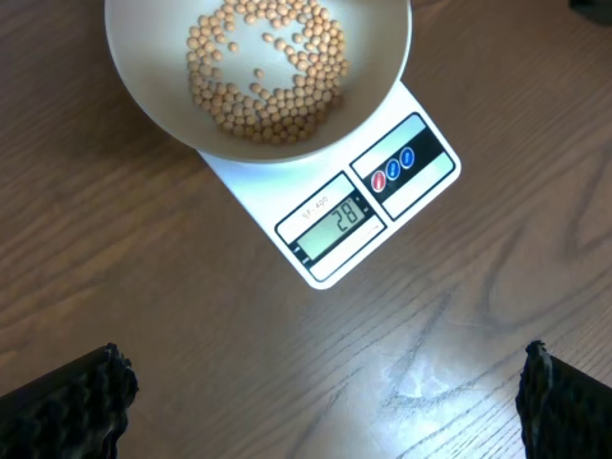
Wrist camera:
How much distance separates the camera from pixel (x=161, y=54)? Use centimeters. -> 27 cm.
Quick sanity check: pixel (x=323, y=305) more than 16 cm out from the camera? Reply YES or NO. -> YES.
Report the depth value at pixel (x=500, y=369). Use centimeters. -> 33 cm.
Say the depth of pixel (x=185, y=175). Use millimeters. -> 325 mm.
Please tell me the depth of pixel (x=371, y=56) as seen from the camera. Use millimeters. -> 268 mm.
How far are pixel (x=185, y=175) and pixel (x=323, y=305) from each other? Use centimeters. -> 15 cm.
